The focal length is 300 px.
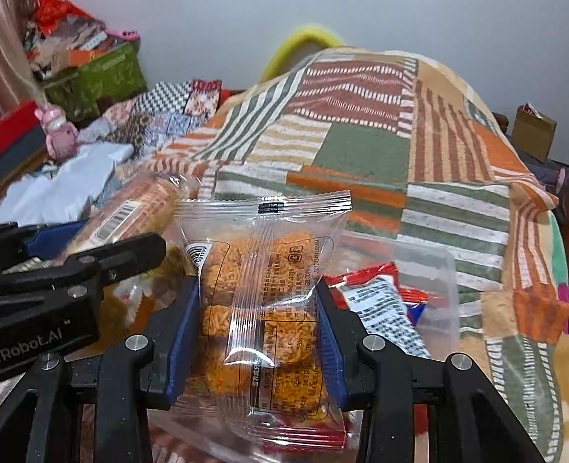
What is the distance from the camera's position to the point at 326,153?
34.9 centimetres

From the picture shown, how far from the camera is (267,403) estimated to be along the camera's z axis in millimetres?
91

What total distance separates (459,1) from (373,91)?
1.08 metres

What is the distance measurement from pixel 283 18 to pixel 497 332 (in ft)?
4.70

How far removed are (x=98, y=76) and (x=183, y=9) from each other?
1.827 ft

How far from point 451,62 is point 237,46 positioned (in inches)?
41.32

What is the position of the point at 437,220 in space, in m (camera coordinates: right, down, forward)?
(0.146, -0.008, 0.261)

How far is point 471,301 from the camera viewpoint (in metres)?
0.22

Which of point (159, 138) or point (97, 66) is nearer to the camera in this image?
point (159, 138)

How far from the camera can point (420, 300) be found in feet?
0.66

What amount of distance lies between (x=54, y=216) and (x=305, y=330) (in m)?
0.66

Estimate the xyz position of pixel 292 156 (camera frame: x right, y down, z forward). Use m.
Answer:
(0.011, -0.089, 0.352)

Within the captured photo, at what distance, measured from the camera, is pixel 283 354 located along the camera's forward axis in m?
0.09

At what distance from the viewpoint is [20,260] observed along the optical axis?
11.9 centimetres

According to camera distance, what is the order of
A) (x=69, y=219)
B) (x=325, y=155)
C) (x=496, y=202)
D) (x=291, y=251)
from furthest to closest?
(x=69, y=219) → (x=325, y=155) → (x=496, y=202) → (x=291, y=251)

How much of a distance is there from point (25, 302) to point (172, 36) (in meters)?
1.71

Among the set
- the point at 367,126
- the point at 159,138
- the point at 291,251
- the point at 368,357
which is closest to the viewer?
the point at 368,357

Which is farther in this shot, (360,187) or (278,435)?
(360,187)

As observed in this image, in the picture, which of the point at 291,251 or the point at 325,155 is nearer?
the point at 291,251

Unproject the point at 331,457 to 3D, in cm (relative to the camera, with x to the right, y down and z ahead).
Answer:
(3.3, 13.9, 14.6)

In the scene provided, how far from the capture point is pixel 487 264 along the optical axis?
0.780 feet

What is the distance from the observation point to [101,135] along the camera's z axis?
84.2 cm

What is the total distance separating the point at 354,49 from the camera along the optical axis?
54.5 centimetres
